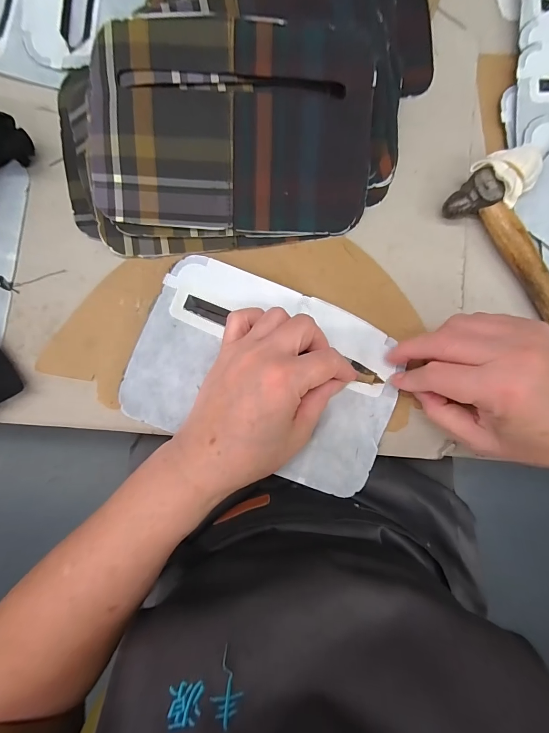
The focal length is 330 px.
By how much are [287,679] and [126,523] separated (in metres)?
0.12

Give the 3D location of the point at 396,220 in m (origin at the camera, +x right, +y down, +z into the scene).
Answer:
(0.100, -0.119, 0.272)

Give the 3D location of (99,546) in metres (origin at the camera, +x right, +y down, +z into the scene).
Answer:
(-0.107, 0.110, 0.203)

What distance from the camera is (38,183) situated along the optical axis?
9.57 inches

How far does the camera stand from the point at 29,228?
0.24 meters

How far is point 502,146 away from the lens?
27.9 centimetres

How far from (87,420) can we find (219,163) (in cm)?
20.7

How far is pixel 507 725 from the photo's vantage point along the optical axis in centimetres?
16.4

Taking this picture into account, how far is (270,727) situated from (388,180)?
356mm

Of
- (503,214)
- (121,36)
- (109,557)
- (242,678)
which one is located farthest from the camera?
(503,214)

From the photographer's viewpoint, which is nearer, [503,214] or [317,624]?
[317,624]

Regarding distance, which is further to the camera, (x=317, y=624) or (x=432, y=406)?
(x=432, y=406)

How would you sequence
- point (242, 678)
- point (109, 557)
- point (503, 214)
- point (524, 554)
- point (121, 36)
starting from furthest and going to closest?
point (524, 554), point (503, 214), point (121, 36), point (109, 557), point (242, 678)

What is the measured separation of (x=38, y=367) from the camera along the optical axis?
235mm

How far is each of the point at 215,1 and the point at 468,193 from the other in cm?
22.3

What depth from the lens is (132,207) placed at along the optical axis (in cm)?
23.6

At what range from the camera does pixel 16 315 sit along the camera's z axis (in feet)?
0.77

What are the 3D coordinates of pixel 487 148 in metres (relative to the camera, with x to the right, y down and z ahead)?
(0.180, -0.183, 0.280)

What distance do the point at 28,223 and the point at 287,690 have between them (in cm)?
33.6

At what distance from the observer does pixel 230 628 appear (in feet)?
0.63

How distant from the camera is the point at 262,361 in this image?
200 mm

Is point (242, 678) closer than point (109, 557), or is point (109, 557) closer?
point (242, 678)

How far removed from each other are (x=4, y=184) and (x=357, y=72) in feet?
0.85
